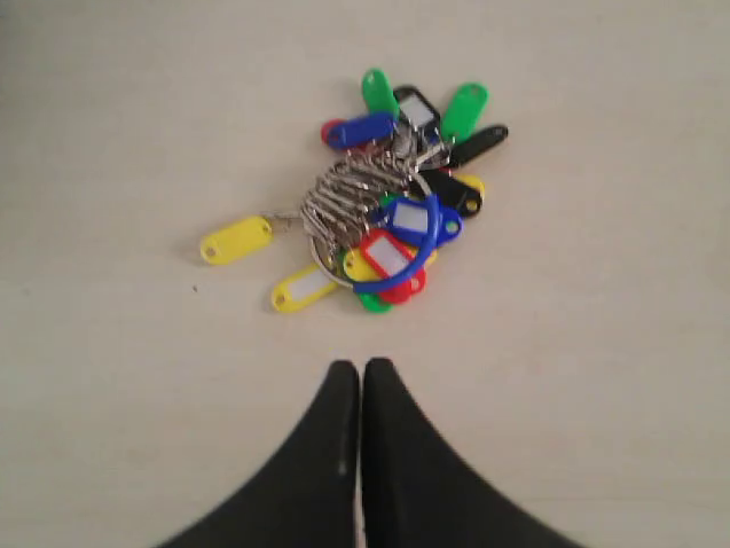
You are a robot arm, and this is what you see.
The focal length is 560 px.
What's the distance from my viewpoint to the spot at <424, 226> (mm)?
331 mm.

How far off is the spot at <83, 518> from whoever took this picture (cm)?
33.5 cm.

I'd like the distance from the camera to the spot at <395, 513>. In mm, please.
67 mm.

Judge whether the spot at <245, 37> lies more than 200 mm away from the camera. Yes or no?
Yes.

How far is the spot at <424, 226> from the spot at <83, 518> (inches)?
10.3 in.

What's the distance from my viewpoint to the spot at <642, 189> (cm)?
33.4 cm.

